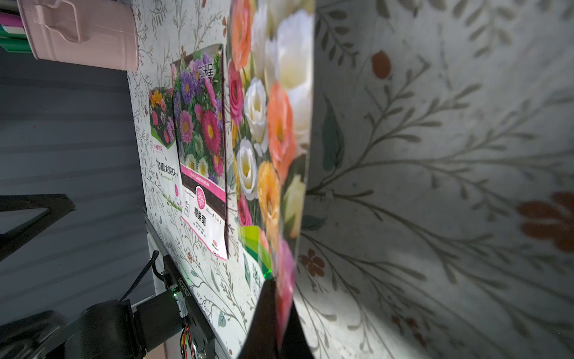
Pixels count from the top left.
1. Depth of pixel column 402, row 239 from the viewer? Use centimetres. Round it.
approx. 8 cm
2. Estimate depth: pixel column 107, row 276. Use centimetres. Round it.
approx. 52 cm
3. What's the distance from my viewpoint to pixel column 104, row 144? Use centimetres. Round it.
approx. 44 cm
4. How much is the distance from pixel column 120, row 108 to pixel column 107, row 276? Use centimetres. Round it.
approx. 40 cm
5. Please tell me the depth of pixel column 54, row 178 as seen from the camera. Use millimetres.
approx. 404 mm
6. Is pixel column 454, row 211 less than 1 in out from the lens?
no
